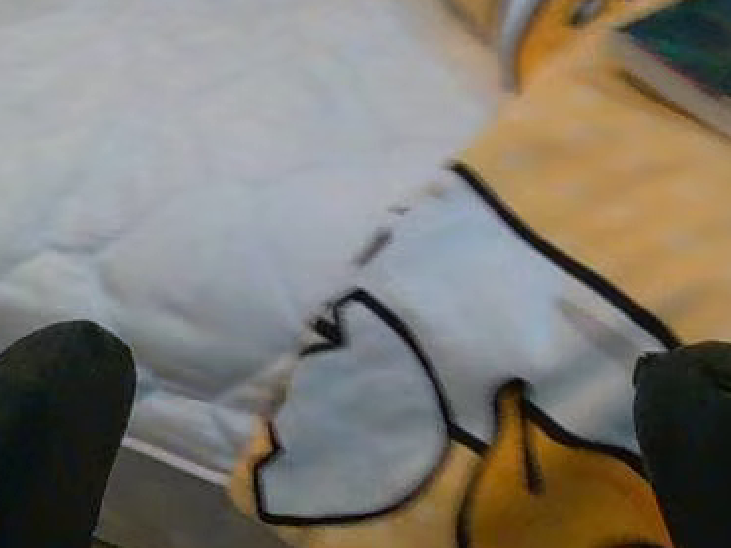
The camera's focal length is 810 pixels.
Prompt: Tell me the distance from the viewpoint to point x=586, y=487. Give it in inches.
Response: 11.8 inches.

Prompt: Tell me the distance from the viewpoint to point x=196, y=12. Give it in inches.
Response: 23.2 inches.

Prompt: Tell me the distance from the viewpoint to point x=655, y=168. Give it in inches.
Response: 12.8 inches.

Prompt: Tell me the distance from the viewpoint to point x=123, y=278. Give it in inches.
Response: 17.3 inches.

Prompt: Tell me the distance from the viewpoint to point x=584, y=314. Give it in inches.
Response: 12.1 inches.

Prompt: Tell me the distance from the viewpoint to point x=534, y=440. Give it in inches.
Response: 12.2 inches.

